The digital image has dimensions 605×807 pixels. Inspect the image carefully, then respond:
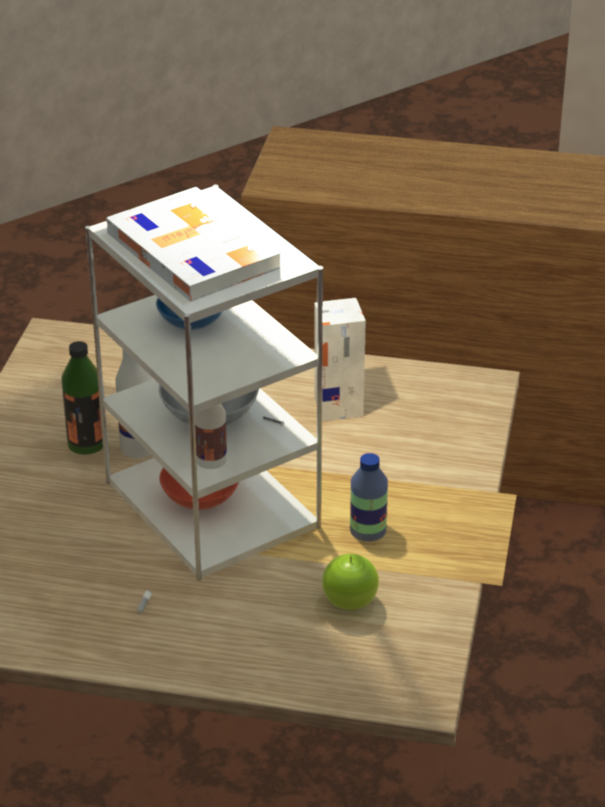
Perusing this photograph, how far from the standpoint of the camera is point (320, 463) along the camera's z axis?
280.2 centimetres

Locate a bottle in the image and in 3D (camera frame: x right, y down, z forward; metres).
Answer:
(81, 402), at (-0.356, -0.002, 2.971)

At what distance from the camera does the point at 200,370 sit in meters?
2.667

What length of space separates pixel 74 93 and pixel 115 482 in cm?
257.5

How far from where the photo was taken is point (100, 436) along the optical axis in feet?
9.940

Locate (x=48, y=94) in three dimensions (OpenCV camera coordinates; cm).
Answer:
(-72.2, -87.7, 523.8)

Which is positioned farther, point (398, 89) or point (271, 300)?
point (398, 89)

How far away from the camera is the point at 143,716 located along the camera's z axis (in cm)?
375.9

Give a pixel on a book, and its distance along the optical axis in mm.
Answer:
(194,243), 2605 mm

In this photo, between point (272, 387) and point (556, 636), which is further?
point (556, 636)

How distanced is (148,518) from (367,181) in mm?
1397

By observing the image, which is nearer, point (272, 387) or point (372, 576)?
point (372, 576)

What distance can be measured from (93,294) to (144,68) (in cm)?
276.7

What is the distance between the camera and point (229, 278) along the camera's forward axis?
100.61 inches

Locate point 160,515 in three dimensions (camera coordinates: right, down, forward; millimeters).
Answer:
(-222, 176, 2883)

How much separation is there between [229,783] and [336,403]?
931mm

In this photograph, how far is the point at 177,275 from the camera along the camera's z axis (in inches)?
99.89

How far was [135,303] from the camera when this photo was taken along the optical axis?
281.2 cm

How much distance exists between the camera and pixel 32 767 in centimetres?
364.7
